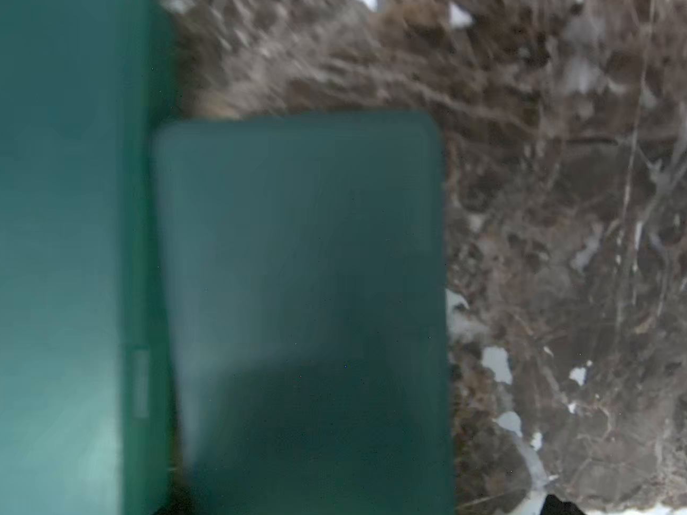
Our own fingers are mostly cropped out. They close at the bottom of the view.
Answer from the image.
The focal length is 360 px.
**Question:** Does the ray from the fingers go within 4.4 centimeters of the green case at (243, 189)? Answer yes or no.
**Answer:** no

